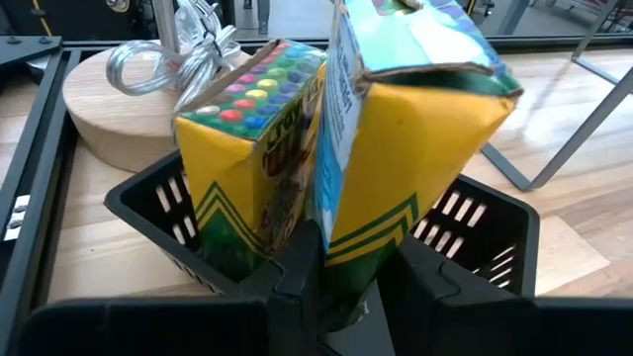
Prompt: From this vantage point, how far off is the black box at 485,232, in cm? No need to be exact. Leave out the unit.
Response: 16

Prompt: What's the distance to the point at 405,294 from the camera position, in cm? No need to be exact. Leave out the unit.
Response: 8

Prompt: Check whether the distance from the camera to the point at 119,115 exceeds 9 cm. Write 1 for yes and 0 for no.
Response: 1

